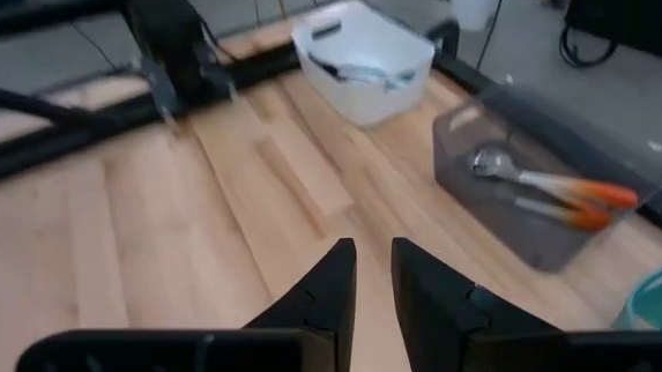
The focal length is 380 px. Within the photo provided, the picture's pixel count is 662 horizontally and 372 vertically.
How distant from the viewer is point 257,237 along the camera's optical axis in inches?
17.07

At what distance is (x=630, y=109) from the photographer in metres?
1.698

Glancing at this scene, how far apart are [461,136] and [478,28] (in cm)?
219.6

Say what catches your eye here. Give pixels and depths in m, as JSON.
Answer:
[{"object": "white bin", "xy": [321, 29], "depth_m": 0.596}]

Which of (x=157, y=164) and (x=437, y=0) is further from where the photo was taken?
(x=437, y=0)

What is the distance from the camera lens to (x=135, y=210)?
18.83 inches

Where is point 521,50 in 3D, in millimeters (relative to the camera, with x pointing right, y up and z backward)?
(1102, 784, -2118)

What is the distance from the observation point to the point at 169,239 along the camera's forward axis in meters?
0.444

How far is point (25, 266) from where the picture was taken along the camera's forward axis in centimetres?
43.9

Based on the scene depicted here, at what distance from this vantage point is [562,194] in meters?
0.397

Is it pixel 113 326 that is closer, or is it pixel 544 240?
pixel 544 240

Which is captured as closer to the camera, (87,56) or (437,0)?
(87,56)

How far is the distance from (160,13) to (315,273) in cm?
53.2

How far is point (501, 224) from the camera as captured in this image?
0.379 m

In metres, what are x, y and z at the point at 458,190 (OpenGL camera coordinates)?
(0.145, -0.005, -0.422)

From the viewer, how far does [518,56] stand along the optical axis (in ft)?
6.822

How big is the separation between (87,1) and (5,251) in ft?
2.088

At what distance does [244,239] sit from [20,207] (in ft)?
1.053
